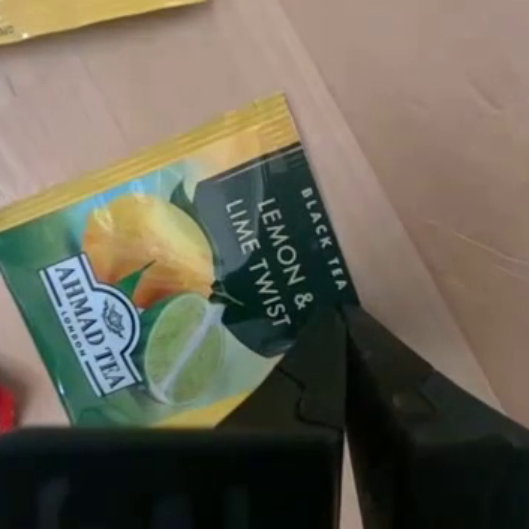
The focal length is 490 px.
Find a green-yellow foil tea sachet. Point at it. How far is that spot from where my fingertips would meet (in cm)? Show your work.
Where the fingertips would meet: pixel (341, 339), depth ~ 10.9 cm
Green-yellow foil tea sachet: pixel (168, 258), depth ~ 10.8 cm
Forward = object depth - fingertip depth = 10.8 - 10.9 = -0.1 cm
Right of the fingertips ~ -3.8 cm
Down from the fingertips ~ -1.8 cm
Straight-line distance = sqrt(forward**2 + right**2 + down**2) = sqrt((-0.1)**2 + (-3.8)**2 + (-1.8)**2) = 4.2 cm
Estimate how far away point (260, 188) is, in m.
0.105
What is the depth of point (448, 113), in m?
0.096
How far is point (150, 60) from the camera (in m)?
0.109
